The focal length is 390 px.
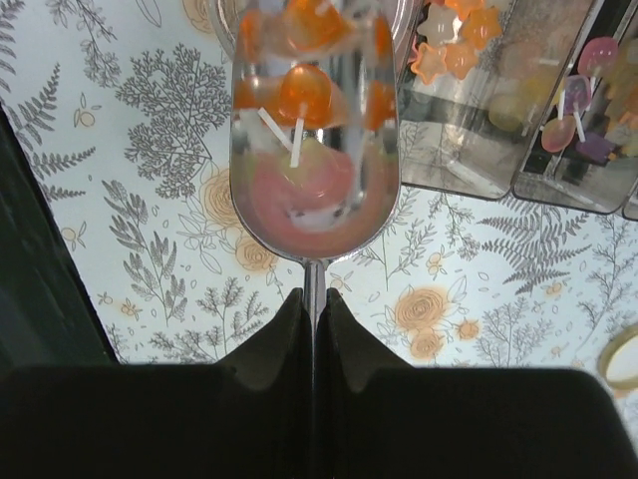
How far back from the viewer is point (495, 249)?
302 mm

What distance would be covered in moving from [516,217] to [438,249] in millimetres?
64

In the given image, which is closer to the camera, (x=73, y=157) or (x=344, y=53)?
(x=344, y=53)

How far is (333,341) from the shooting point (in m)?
0.09

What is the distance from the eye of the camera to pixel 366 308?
1.005 ft

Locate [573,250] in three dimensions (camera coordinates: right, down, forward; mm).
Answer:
(207, 6, 317)

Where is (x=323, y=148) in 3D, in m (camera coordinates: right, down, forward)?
(0.001, -0.030, 0.122)

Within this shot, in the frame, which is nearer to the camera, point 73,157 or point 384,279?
point 73,157

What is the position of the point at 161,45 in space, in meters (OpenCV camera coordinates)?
(-0.082, -0.103, 0.201)

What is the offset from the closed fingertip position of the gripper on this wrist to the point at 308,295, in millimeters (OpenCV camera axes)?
(-2, -2, -23)

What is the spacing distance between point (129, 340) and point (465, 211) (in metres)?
0.26

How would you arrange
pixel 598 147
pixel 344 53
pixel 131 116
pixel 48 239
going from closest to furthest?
pixel 344 53
pixel 131 116
pixel 48 239
pixel 598 147

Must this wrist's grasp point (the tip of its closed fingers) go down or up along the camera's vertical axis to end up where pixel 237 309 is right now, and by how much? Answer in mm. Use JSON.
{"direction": "down", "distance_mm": 29}

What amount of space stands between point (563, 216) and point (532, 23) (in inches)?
5.64

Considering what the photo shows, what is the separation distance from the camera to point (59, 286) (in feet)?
0.83

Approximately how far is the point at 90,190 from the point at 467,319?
29.6 centimetres

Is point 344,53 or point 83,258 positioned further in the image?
point 83,258

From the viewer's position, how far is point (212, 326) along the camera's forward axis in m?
0.29

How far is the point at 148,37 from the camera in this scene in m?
0.20

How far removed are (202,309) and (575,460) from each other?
0.898 feet

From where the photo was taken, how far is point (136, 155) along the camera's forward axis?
224 millimetres

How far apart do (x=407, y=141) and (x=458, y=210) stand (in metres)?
0.07

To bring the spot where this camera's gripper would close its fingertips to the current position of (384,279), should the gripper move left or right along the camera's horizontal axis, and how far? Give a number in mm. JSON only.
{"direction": "right", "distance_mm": 50}

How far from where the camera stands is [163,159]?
0.747 ft

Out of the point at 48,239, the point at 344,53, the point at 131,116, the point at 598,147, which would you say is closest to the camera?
the point at 344,53

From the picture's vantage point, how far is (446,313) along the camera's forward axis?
324mm

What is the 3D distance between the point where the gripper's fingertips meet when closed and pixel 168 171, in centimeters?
13.5
